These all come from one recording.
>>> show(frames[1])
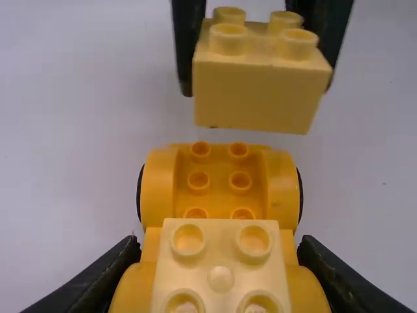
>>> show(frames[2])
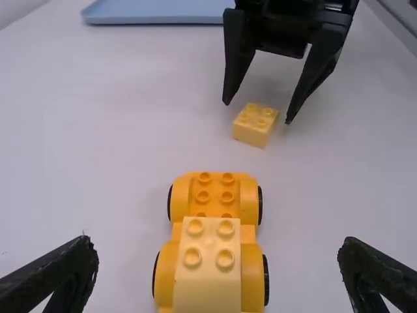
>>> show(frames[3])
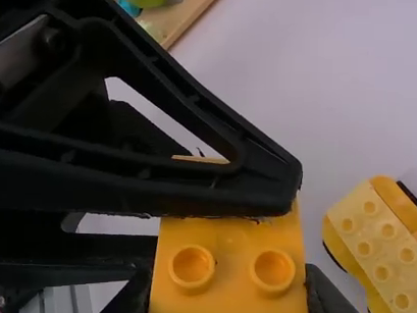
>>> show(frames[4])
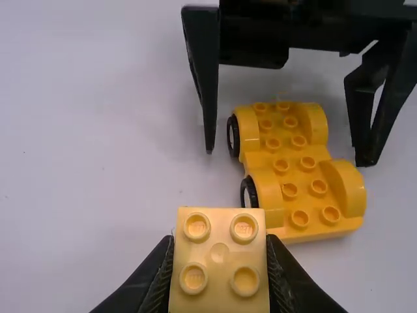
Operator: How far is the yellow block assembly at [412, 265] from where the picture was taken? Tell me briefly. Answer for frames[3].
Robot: It's 19.7 cm away.
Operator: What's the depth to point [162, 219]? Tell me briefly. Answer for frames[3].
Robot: The depth is 9.1 cm.
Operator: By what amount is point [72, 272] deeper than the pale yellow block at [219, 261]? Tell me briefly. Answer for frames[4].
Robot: By about 4.3 cm.
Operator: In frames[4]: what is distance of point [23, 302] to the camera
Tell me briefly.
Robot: About 12.0 cm.
